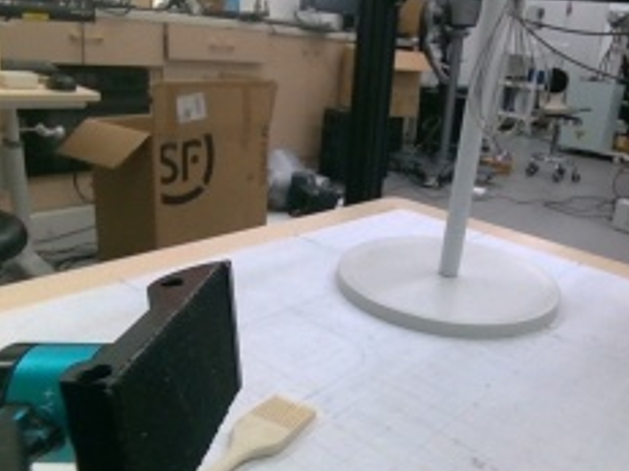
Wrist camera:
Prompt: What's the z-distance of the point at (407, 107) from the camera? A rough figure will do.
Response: 139 inches

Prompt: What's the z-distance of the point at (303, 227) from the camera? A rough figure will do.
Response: 27 inches

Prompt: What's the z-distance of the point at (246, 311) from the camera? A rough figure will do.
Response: 19 inches

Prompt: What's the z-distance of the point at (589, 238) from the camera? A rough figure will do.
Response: 107 inches

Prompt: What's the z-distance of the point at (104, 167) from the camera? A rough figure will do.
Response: 76 inches

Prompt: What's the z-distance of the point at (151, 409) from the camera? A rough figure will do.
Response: 3 inches

